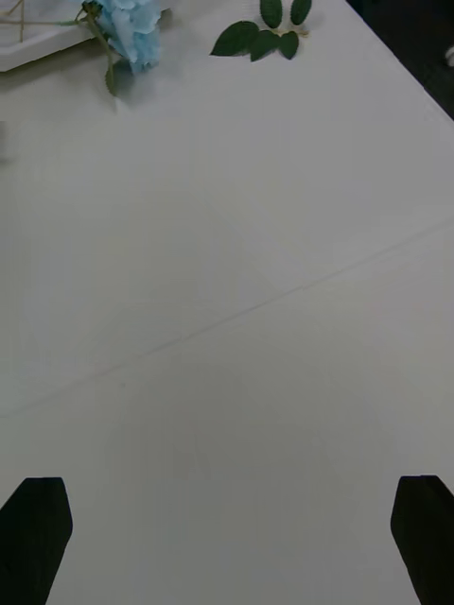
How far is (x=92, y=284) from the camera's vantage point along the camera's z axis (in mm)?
421

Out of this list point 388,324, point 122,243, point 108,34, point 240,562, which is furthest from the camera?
point 108,34

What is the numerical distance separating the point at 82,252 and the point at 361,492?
382mm

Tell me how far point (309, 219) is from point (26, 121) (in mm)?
425

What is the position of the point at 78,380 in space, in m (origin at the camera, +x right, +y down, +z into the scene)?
(-0.149, 0.080, 0.383)

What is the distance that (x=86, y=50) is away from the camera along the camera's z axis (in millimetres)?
565

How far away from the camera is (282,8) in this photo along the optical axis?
0.520m

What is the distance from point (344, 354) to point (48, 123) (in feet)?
1.641

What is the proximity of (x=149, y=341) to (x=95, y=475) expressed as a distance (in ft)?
0.448

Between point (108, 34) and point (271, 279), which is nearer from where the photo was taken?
point (271, 279)

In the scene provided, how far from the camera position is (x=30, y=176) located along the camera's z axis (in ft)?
1.601

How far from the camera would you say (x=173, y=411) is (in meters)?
0.363

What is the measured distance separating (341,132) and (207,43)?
255 mm

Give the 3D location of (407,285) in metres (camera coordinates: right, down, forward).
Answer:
(0.191, -0.018, 0.383)

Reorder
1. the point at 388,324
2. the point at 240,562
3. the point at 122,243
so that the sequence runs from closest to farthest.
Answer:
the point at 240,562 < the point at 388,324 < the point at 122,243

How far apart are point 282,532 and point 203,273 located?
0.259m

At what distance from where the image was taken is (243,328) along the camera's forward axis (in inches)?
15.15

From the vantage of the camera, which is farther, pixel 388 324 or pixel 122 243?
pixel 122 243

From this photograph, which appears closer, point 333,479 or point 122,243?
point 333,479

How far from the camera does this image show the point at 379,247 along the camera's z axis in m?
0.401

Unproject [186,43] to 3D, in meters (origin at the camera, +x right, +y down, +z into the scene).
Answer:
(-0.053, -0.387, 0.548)

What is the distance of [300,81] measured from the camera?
498 millimetres

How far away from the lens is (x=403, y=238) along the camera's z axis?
1.318ft
